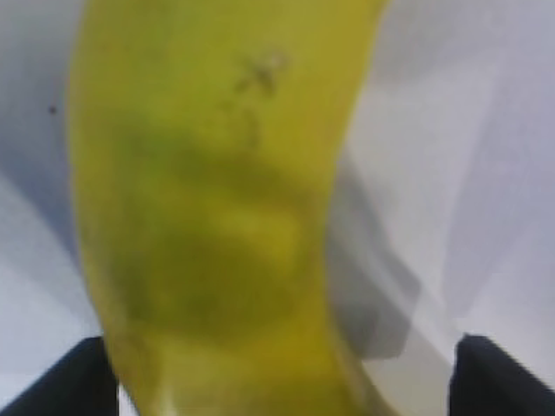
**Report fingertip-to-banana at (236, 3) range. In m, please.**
~0.071 meters

